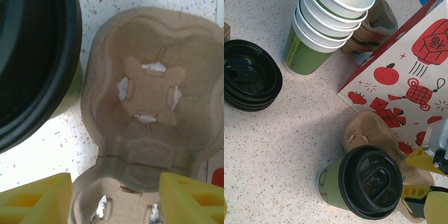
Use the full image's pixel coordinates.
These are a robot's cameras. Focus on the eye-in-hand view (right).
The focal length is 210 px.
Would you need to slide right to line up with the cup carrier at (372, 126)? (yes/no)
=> yes
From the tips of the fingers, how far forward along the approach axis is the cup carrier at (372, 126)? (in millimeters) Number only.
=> 274
